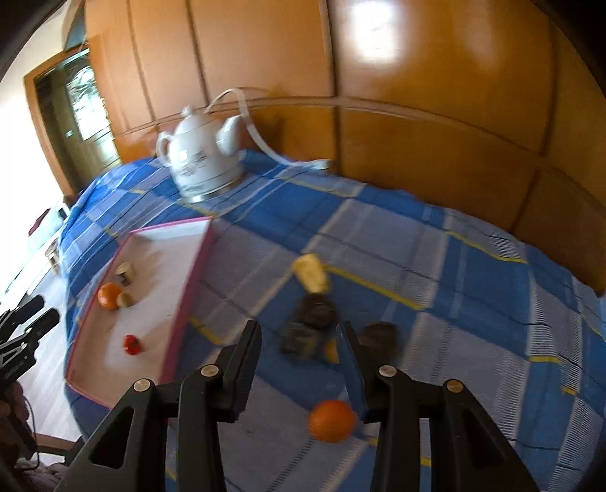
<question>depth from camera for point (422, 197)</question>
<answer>Roughly 39.1 centimetres.</answer>
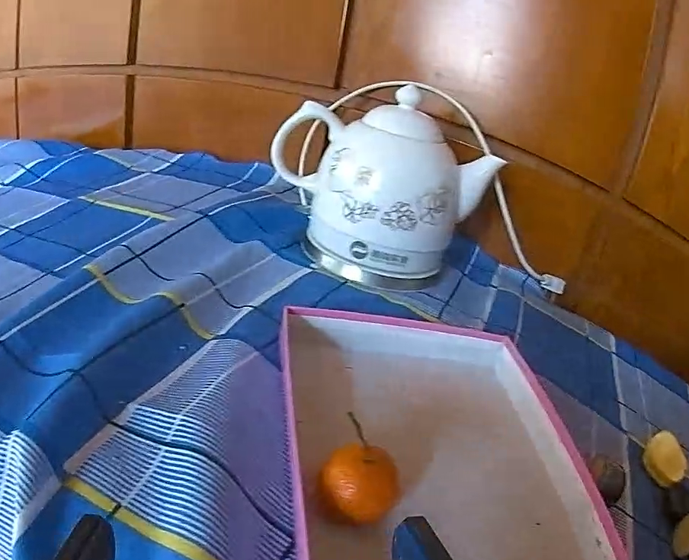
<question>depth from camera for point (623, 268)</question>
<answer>Roughly 54.8 centimetres.</answer>
